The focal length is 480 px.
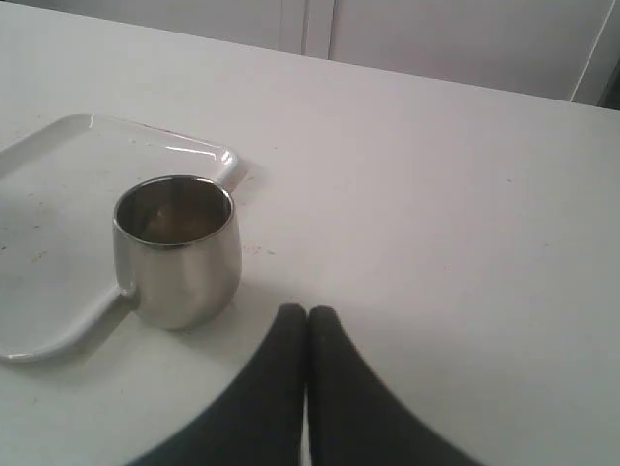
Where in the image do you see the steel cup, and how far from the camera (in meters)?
[177,251], 0.276 meters

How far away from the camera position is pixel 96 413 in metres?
0.264

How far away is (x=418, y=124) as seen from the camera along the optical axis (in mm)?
555

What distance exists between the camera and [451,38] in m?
0.916

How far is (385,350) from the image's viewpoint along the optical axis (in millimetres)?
309

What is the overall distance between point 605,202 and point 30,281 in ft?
1.582

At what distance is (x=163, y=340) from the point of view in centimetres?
30.2

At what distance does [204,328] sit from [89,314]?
0.239 feet

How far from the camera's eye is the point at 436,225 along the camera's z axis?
16.16 inches

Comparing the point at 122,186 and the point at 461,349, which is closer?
the point at 461,349

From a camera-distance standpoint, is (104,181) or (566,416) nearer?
(566,416)

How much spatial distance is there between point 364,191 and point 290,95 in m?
0.220

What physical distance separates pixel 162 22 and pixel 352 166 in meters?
0.723

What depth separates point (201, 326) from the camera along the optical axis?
1.024 feet

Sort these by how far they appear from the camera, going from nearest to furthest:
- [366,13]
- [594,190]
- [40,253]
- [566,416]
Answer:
1. [566,416]
2. [40,253]
3. [594,190]
4. [366,13]

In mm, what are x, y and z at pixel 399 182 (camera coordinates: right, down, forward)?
(85, -48, 459)

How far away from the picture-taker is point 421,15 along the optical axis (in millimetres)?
901

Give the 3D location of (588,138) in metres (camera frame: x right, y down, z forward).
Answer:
(0.316, -0.108, 0.554)

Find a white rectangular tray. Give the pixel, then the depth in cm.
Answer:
[52,193], 41.2 cm
